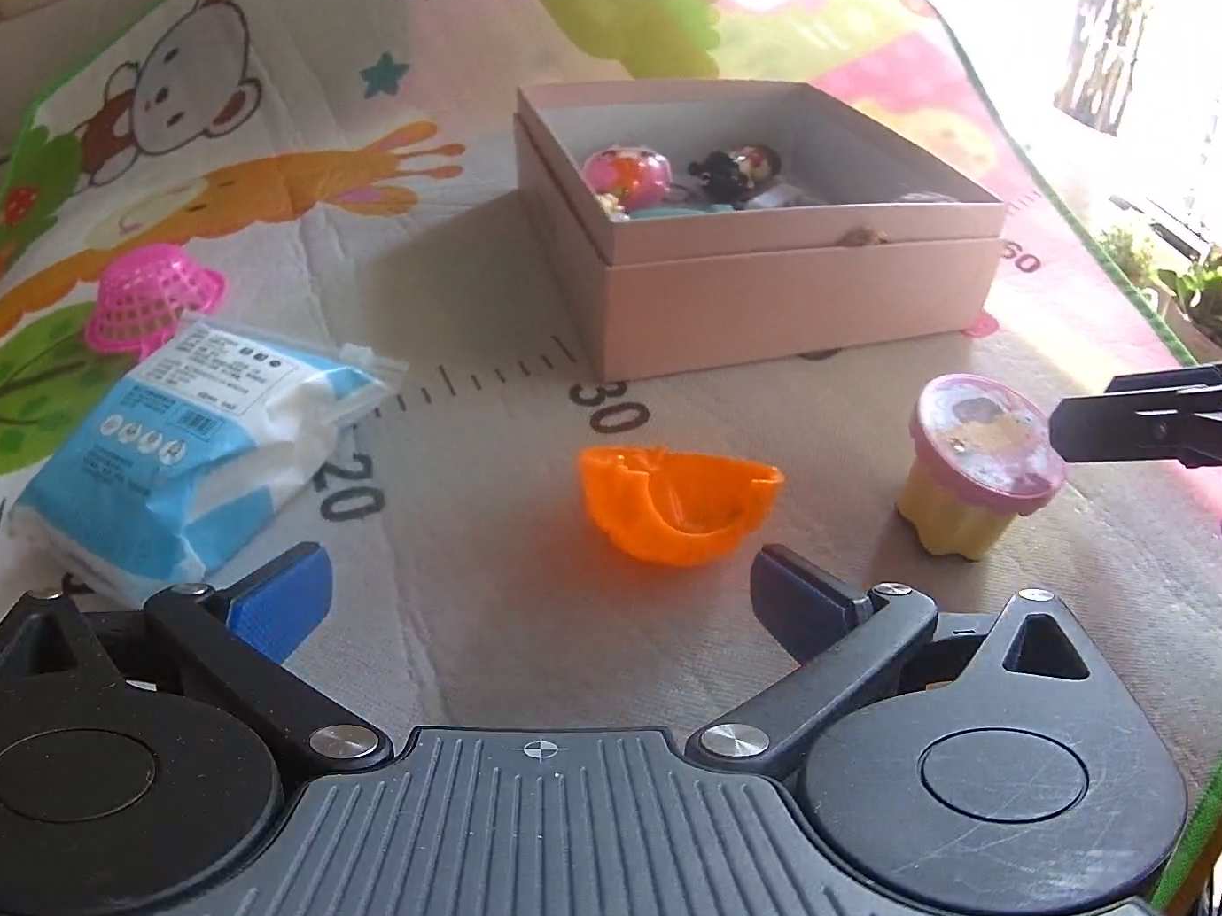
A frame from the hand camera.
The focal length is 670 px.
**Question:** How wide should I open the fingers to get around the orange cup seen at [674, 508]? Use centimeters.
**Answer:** 3.4 centimeters

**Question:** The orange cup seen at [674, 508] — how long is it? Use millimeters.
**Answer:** 55 millimeters

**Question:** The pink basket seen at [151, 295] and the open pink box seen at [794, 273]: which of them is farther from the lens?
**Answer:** The pink basket

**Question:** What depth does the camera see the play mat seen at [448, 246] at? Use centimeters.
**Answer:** 35.4 centimeters

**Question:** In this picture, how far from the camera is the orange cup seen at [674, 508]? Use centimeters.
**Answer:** 18.9 centimeters

